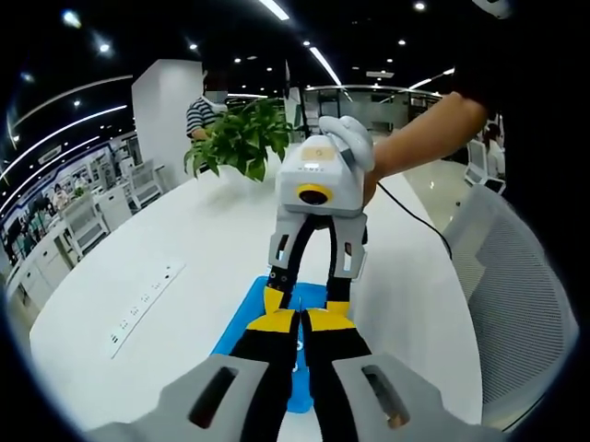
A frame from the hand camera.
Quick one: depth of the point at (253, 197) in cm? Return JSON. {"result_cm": 67.7}
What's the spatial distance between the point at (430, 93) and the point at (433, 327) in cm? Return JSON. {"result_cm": 667.9}
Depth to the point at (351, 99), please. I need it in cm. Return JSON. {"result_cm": 495.1}
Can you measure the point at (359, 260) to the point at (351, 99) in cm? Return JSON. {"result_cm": 627.8}
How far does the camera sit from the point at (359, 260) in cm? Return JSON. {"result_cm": 17.2}
